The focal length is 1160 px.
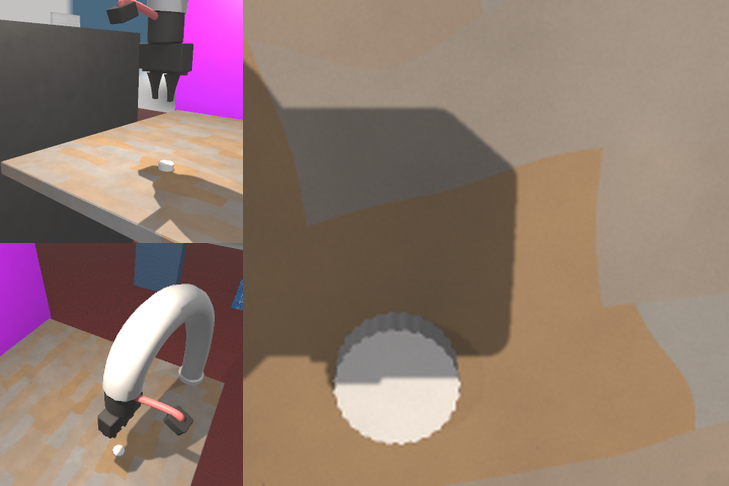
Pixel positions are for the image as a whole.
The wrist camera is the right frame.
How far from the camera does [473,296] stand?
30.5 cm

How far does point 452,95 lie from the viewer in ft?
0.95

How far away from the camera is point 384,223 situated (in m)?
0.30

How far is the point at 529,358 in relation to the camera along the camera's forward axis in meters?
0.31

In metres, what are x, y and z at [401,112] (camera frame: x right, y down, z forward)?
(-0.021, -0.032, 0.290)

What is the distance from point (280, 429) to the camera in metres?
0.31

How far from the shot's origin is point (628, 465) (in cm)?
32.4

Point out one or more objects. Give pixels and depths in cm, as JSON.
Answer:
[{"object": "cap", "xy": [396, 378], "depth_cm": 29.7}]

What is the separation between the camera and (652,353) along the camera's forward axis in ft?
1.03

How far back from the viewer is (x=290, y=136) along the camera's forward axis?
0.949 ft
